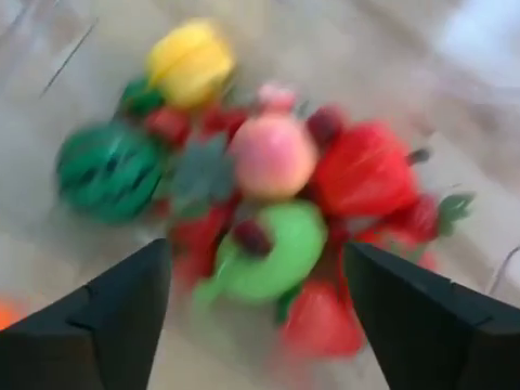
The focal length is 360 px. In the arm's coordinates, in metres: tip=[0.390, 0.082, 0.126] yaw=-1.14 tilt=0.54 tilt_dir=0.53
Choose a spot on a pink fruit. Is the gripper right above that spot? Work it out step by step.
Pink fruit: at (274, 152)
Going straight down, the gripper lands at: (262, 256)
Offset right in the picture ≈ 0.008 m
Offset up in the picture ≈ 0.061 m
Picture right, in the arm's axes = (cos(yaw), sin(yaw)) = (cos(-1.14), sin(-1.14)) = (0.418, -0.909)
Picture up, in the arm's axes = (-sin(yaw), cos(yaw)) = (0.909, 0.418)
Move = offset right * picture right + offset up * picture up = 0.008 * (0.418, -0.909) + 0.061 * (0.909, 0.418) = (0.059, 0.018) m
Target = tip + move = (0.390, 0.082) + (0.059, 0.018) = (0.449, 0.100) m
Length of the move = sqrt(0.059^2 + 0.018^2) = 0.062 m
Lined up (within 0.02 m)? 0.062 >= 0.02, so no
